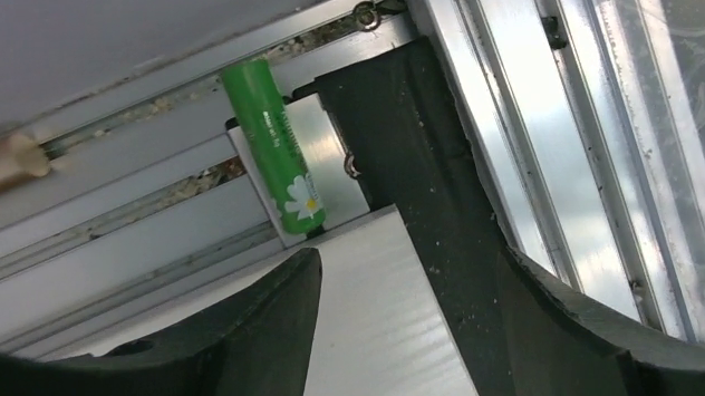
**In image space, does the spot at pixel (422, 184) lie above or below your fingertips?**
Above.

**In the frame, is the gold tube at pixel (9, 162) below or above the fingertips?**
Above.

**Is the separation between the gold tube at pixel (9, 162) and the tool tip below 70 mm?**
No.

